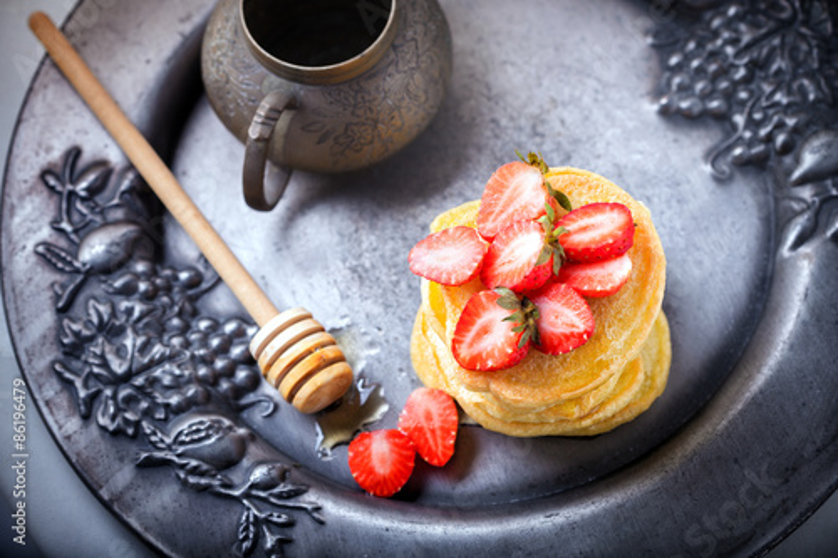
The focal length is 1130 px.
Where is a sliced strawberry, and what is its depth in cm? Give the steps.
Position in the image: (448, 255)
Opposite edges: (409, 265), (486, 247)
Apparent size = sqrt((486 - 409)**2 + (265 - 247)**2) = 79 px
Actual size ~ 2.5 cm
Distance = focal length * actual size / apparent size = 1130 * 2.5 / 79 = 35.8 cm
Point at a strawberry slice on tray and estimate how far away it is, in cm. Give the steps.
Position in the image: (431, 424)
Opposite edges: (423, 387), (439, 466)
Apparent size = sqrt((439 - 423)**2 + (466 - 387)**2) = 81 px
Actual size ~ 2.7 cm
Distance = focal length * actual size / apparent size = 1130 * 2.7 / 81 = 37.7 cm
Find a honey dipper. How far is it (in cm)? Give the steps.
Position in the image: (277, 334)
Opposite edges: (32, 15), (334, 401)
Apparent size = sqrt((334 - 32)**2 + (401 - 15)**2) = 490 px
Actual size ~ 16.3 cm
Distance = focal length * actual size / apparent size = 1130 * 16.3 / 490 = 37.6 cm
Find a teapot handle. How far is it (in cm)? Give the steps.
Position in the image: (260, 153)
Opposite edges: (258, 210), (272, 91)
Apparent size = sqrt((272 - 258)**2 + (210 - 91)**2) = 120 px
Actual size ~ 4.0 cm
Distance = focal length * actual size / apparent size = 1130 * 4.0 / 120 = 37.7 cm
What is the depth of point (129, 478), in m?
0.371
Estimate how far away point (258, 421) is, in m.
0.391
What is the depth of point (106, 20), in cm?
42.3
